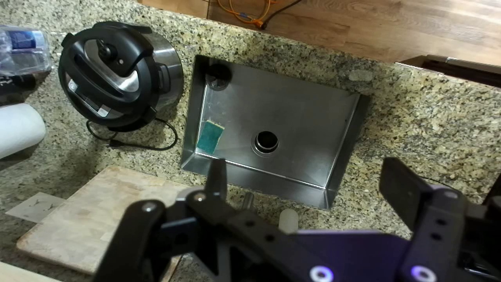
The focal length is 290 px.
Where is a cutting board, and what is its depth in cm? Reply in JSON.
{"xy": [90, 219], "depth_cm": 75.9}
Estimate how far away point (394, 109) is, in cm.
78.2
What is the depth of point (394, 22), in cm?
145.0
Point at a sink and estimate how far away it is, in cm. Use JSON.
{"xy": [297, 102], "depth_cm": 97.1}
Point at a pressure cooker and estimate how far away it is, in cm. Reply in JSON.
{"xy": [114, 74], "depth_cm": 62.2}
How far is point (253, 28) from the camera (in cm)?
157.9
